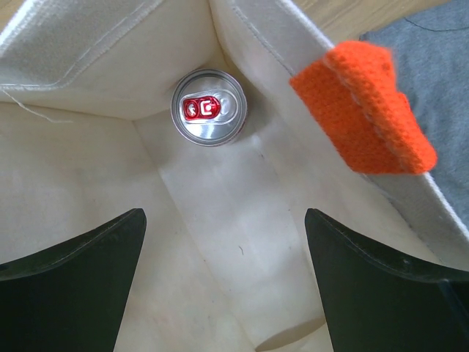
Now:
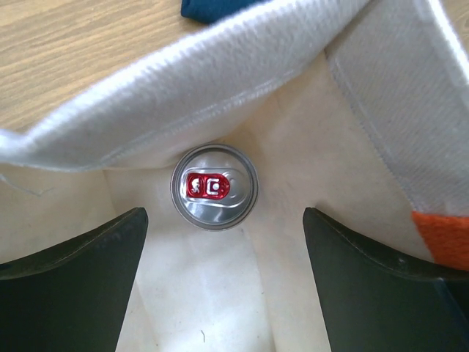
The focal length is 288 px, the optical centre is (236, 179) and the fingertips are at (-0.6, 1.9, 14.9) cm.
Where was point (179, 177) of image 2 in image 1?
[178, 107]
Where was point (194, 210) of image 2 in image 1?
[196, 131]
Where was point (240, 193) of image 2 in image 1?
[232, 109]
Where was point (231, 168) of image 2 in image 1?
[218, 89]
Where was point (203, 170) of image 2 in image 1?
[194, 95]
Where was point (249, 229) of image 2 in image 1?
[267, 152]
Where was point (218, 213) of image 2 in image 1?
[216, 129]
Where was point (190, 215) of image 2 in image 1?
[193, 136]
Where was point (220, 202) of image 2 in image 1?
[216, 120]
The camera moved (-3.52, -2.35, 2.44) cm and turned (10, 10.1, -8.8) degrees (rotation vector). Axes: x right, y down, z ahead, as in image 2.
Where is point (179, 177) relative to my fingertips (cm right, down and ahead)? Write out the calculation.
Match in image 1: (178, 107)
Lens distortion: small
With the camera's turn undone = (178, 107) rotated by (-10, -10.1, 8.8) degrees = (134, 144)
Shift in x = 134 − 179 = -45 px
Pixels from centre = 134 − 236 = -102 px
Depth = (focal length × move right − pixels from centre × move ahead) / shift = (288 × (-3.52) − (-102) × 2.44) / (-45) = (-1013.76 − (-248.88)) / (-45) = -764.88 / (-45) = 17.0 cm
Right of the camera = (x − centre x) × depth / focal length = (179 − 236) × 17.0 / 288 = -3.4 cm
Down from the camera = (y − centre y) × depth / focal length = (177 − 179) × 17.0 / 288 = -0.1 cm
From the fingertips = (right, down, depth) − fingertips = (-3.4, -0.1, 17.0) − (-0.6, 1.9, 14.9) = (-2.8, -2.0, 2.1) cm
Between the fingers? no
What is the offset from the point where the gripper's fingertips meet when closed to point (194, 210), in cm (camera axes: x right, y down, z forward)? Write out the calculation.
Match in image 1: (196, 131)
Lens distortion: small
With the camera's turn undone = (196, 131) rotated by (-10, -10.1, 8.8) degrees = (148, 171)
Shift in x = 148 − 194 = -46 px
Pixels from centre = 148 − 236 = -88 px
Depth = (focal length × move right − pixels from centre × move ahead) / shift = (288 × (-3.52) − (-88) × 2.44) / (-46) = (-1013.76 − (-214.72)) / (-46) = -799.04 / (-46) = 17.4 cm
Right of the camera = (x − centre x) × depth / focal length = (194 − 236) × 17.4 / 288 = -2.5 cm
Down from the camera = (y − centre y) × depth / focal length = (210 − 179) × 17.4 / 288 = 1.9 cm
From the fingertips = (right, down, depth) − fingertips = (-2.5, 1.9, 17.4) − (-0.6, 1.9, 14.9) = (-1.9, 0.0, 2.5) cm
Between the fingers? no
